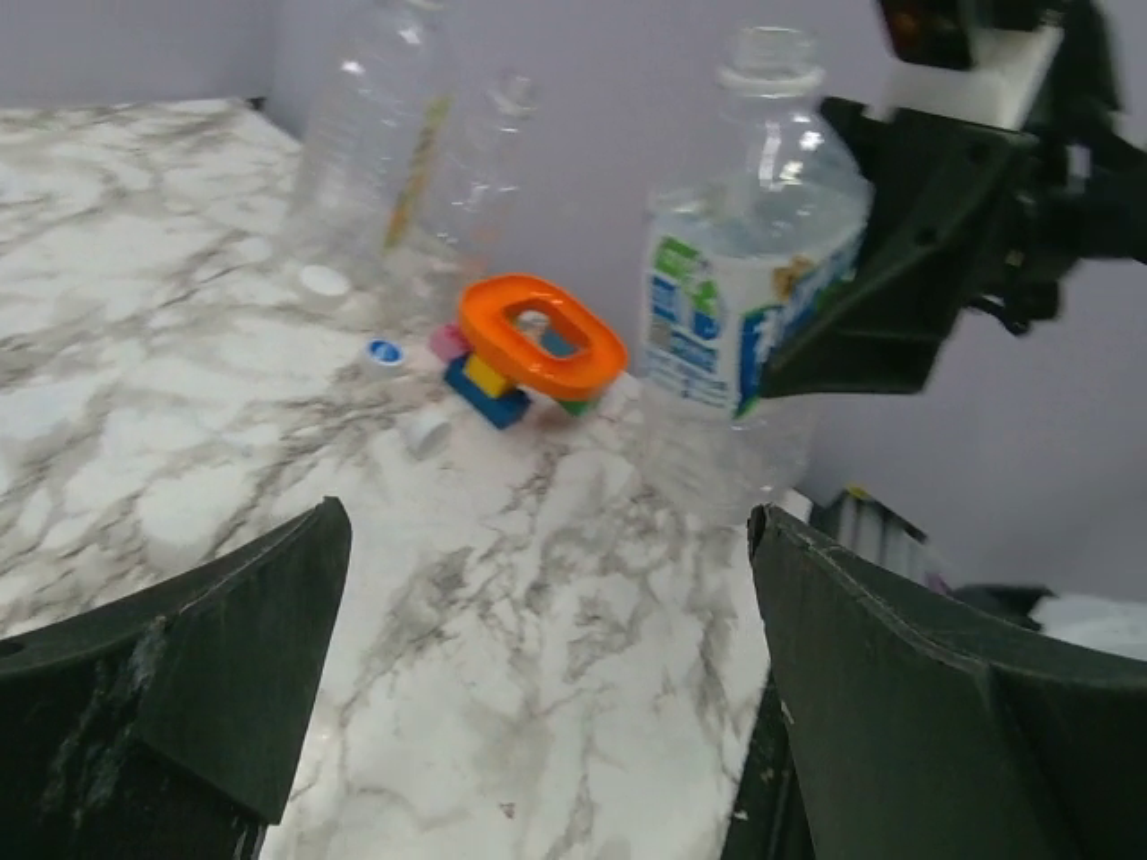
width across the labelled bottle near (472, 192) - 6.1 cm
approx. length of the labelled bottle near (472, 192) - 19.2 cm
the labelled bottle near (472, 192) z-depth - 49.7 cm
